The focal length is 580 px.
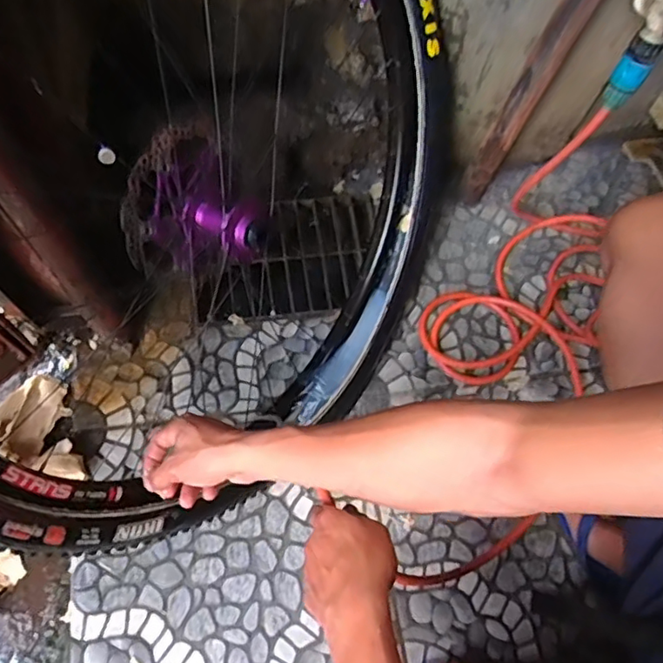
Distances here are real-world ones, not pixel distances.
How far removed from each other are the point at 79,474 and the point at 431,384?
498mm

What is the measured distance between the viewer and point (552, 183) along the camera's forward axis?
1020mm

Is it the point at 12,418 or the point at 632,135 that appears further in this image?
the point at 632,135

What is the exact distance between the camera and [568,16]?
2.185 feet

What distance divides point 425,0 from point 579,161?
494 mm

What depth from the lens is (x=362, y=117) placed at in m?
0.811

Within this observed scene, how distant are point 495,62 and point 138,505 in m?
0.713

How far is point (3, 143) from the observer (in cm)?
46.3

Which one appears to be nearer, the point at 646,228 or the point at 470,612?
the point at 646,228

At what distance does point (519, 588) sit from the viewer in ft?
2.454

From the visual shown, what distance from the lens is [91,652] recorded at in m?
0.661

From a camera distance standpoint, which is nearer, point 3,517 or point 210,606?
point 3,517

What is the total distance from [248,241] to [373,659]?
36.9 centimetres

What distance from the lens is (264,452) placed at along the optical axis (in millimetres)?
514

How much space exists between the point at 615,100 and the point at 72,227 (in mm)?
594

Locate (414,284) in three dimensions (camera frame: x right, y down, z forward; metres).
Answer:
(0.128, -0.072, 0.929)

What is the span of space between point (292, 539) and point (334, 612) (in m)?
0.338

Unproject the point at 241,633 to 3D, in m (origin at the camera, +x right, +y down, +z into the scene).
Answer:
(-0.112, 0.371, 0.689)

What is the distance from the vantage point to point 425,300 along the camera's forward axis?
2.999 ft

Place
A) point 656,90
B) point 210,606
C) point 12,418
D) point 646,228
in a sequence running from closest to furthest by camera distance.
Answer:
1. point 646,228
2. point 210,606
3. point 12,418
4. point 656,90

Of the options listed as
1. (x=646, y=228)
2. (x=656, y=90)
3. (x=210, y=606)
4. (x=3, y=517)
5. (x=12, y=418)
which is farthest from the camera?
(x=656, y=90)

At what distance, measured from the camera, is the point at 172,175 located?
1.844 ft

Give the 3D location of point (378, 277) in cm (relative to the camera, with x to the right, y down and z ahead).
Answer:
(6.4, -7.6, 85.4)
